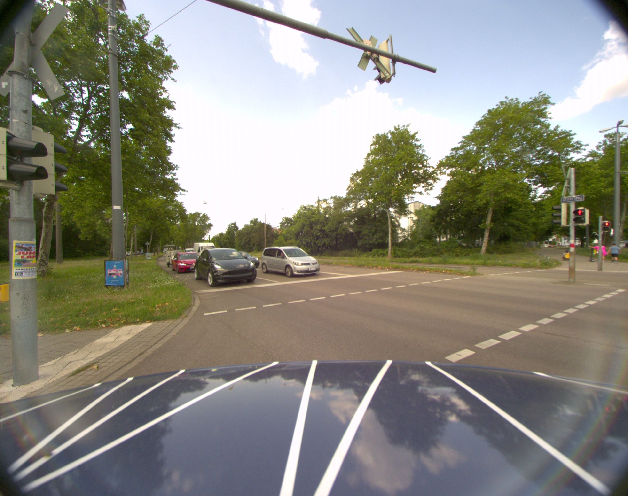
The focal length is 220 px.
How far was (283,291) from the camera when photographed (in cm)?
857

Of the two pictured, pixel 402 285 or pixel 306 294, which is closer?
pixel 306 294

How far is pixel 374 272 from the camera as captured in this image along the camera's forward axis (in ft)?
43.4

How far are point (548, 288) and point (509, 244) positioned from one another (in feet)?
88.9

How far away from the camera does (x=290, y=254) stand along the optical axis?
1307cm

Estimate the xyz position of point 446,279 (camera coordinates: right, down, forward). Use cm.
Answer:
(608, 136, 1022)

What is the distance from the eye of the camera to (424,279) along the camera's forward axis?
10518mm

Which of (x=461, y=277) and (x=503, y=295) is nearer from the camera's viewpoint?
(x=503, y=295)

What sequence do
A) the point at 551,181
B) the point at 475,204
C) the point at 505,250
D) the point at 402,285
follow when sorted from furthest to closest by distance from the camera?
the point at 505,250, the point at 475,204, the point at 551,181, the point at 402,285

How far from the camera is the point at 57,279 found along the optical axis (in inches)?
439

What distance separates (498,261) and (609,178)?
16843 mm

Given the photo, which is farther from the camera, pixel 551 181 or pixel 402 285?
pixel 551 181

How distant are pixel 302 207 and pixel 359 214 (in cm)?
1023

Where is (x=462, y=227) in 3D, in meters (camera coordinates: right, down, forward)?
(17.75, -2.82, 26.63)

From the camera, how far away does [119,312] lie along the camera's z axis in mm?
5561

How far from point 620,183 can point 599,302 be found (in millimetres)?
28354

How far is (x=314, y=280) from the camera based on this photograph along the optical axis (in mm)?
10814

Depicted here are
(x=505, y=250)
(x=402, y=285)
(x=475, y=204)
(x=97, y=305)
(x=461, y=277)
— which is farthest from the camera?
(x=505, y=250)

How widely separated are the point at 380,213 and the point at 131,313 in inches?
1410

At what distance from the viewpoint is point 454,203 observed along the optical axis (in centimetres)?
2335

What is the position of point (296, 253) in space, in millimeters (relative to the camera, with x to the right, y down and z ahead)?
(-1153, 203, 13429)

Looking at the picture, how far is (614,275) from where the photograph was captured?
11.8m

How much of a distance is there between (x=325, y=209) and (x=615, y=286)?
30020 mm
